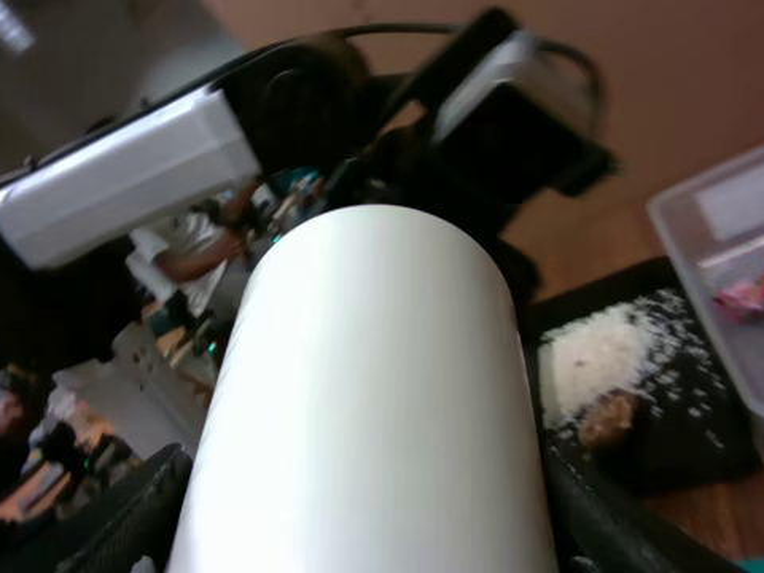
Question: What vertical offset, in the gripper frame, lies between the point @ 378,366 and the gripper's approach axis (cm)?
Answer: Up: 2.5 cm

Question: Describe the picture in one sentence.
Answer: A large, smooth white rounded object fills the foreground, with black and white robot equipment behind it, a black surface holding a pile of white bits and a brown lump to the right, a clear plastic container beside that, and a blurry room with a person in the background.

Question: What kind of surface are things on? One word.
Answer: Table

